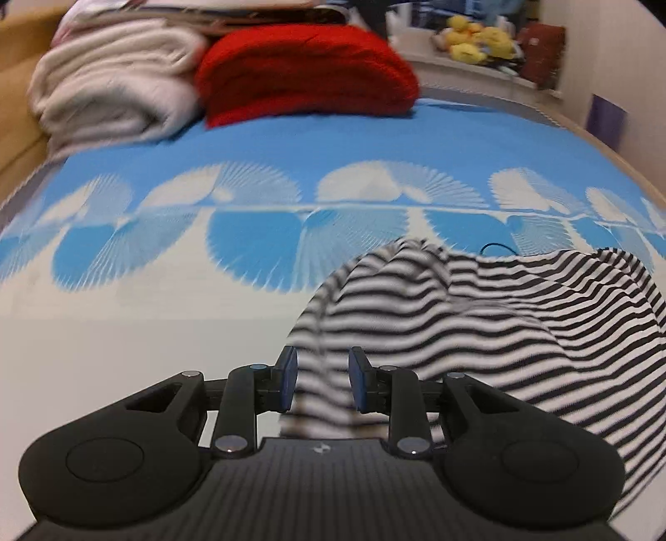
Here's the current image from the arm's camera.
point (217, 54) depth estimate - 567 mm
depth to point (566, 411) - 177 mm
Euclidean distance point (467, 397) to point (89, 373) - 325 mm
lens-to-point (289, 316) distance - 283 mm
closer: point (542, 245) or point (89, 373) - point (89, 373)
